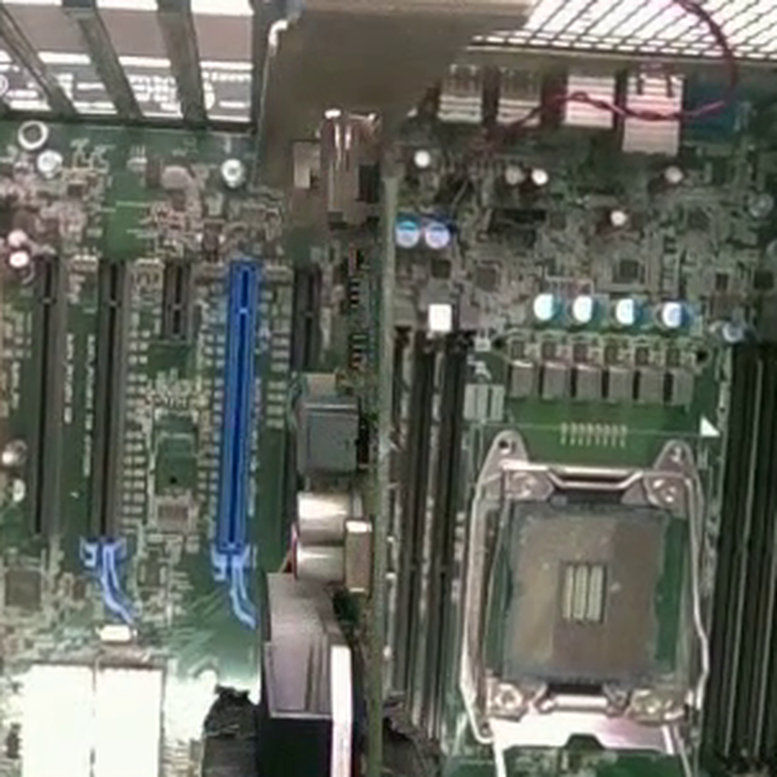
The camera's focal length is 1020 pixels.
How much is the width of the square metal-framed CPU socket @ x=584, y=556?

Around 7.7 cm

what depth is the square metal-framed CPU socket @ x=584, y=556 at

Around 33.0 cm

